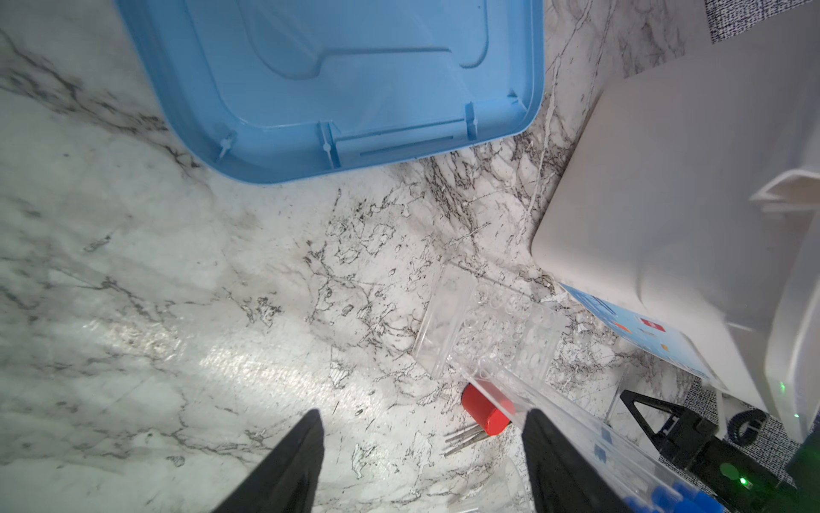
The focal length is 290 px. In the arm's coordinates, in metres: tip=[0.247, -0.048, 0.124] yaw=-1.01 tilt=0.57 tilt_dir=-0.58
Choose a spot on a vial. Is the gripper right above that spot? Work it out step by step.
Vial: pixel (486, 411)
Where the gripper would land: (328, 306)
Offset right in the picture ~ 0.119 m
Offset up in the picture ~ -0.104 m
Picture right, in the arm's axes = (cos(yaw), sin(yaw)) = (cos(-1.01), sin(-1.01)) = (0.532, -0.847)
Picture up, in the arm's axes = (-sin(yaw), cos(yaw)) = (0.847, 0.532)
Move = offset right * picture right + offset up * picture up = 0.119 * (0.532, -0.847) + (-0.104) * (0.847, 0.532) = (-0.025, -0.156) m
New position = tip + move = (0.247, -0.048) + (-0.025, -0.156) = (0.222, -0.204) m
Distance to move = sqrt((-0.025)**2 + (-0.156)**2) = 0.158 m
Lined up (within 0.02 m)? 0.158 >= 0.02, so no
